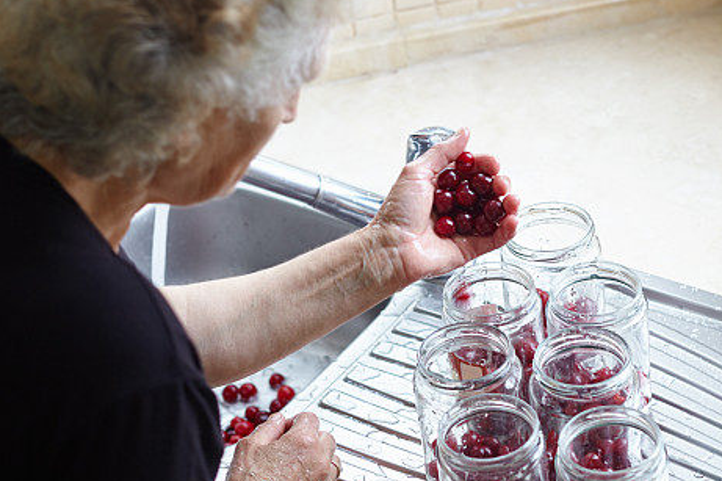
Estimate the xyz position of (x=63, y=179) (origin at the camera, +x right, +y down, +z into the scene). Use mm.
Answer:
(-228, -47, 1081)

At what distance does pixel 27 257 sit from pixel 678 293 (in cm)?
88

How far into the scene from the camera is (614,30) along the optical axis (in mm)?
2359

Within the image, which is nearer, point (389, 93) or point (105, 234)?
point (105, 234)

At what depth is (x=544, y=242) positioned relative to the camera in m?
1.60

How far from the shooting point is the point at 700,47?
2.26 metres

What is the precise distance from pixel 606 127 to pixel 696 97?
0.52 ft

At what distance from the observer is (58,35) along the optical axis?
0.99 metres

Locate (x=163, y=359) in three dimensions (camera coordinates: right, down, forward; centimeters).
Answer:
(-14, 9, 101)

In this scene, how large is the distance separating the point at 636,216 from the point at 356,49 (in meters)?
0.67

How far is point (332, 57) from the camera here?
2.34 meters

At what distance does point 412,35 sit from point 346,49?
0.12 meters

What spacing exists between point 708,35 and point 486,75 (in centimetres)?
38

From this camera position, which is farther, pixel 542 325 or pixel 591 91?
pixel 591 91

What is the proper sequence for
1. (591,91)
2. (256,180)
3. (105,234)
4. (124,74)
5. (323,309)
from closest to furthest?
(124,74) → (105,234) → (323,309) → (256,180) → (591,91)

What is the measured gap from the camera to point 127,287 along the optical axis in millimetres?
1033

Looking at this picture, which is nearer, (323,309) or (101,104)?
(101,104)

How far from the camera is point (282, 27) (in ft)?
3.29

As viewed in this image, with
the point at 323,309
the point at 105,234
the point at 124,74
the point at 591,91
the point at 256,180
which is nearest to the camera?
the point at 124,74

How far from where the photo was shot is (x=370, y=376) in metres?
1.63

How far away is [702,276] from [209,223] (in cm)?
69

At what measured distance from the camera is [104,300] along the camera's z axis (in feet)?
3.34

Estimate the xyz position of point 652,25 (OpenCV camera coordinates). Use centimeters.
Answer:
(50, -37, 235)
